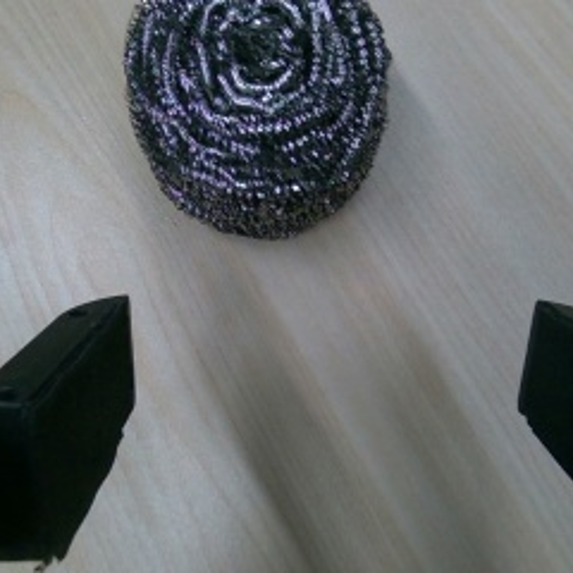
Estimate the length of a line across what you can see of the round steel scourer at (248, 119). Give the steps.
Physical span ≈ 5.3 cm
Opposite edges: (132, 119), (385, 119)
Apparent span = 385 - 132 = 253 px
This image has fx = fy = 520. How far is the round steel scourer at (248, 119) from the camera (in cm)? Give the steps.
Distance from the camera = focal length × physical span / apparent span = 520 × 5.3 / 253 = 10.9 cm
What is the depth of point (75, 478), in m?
0.072
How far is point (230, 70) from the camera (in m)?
0.104
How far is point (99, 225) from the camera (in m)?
0.142
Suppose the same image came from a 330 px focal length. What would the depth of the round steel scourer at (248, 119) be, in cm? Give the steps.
Distance from the camera = focal length × physical span / apparent span = 330 × 5.3 / 253 = 6.9 cm
